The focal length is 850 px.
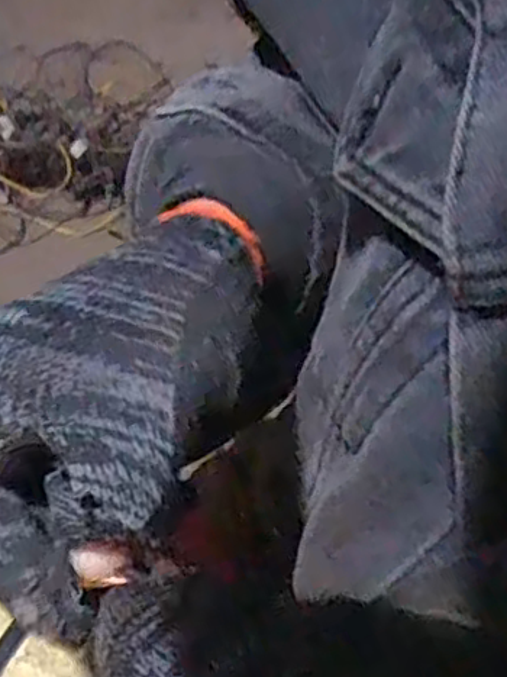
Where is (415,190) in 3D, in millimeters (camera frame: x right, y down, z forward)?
(43, -40, 239)

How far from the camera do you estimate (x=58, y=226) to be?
1.136 metres

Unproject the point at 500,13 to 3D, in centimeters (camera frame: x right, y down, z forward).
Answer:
(5.4, -7.2, 19.7)

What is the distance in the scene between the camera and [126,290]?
0.778ft

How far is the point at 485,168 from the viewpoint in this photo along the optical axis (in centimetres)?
19.7

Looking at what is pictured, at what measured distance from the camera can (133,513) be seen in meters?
0.203

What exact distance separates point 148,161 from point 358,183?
0.123m

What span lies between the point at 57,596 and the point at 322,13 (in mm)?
252

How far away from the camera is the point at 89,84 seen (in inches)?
46.93

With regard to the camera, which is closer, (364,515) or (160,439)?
(160,439)

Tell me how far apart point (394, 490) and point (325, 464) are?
58 mm

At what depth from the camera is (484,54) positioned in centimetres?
20.0

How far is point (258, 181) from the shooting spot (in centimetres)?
32.4

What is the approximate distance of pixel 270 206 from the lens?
0.325 m

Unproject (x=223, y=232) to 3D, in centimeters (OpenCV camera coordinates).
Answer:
(-1.0, -3.3, 26.9)

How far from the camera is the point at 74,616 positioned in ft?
0.654

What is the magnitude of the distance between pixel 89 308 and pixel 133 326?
0.047ft

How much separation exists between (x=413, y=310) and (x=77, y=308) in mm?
95
